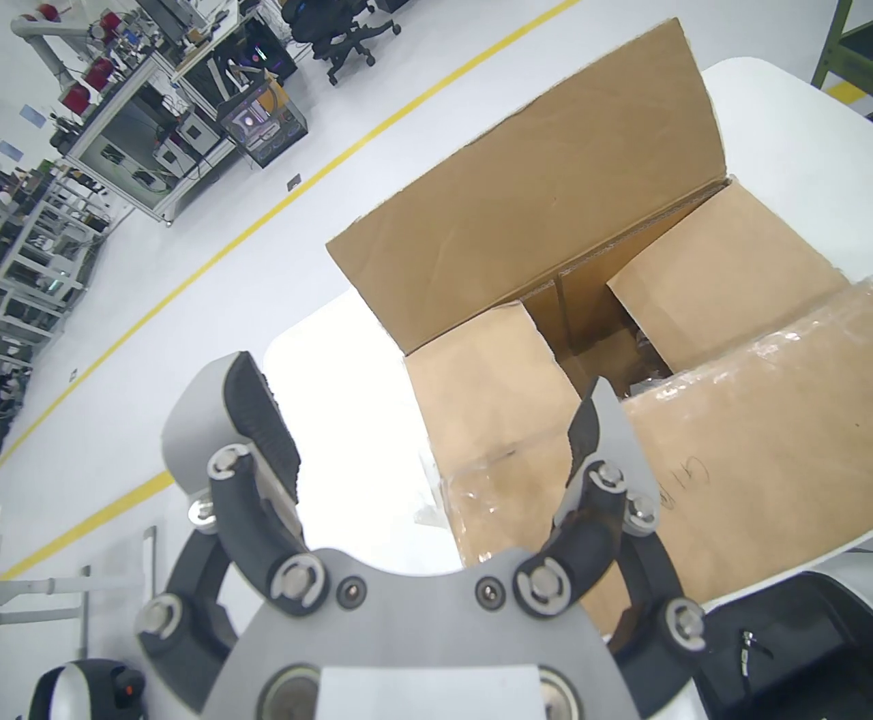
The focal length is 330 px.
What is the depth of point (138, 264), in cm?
280.3
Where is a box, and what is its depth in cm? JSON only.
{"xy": [619, 153], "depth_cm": 23.3}
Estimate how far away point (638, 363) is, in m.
0.359
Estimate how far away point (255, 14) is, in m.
2.494
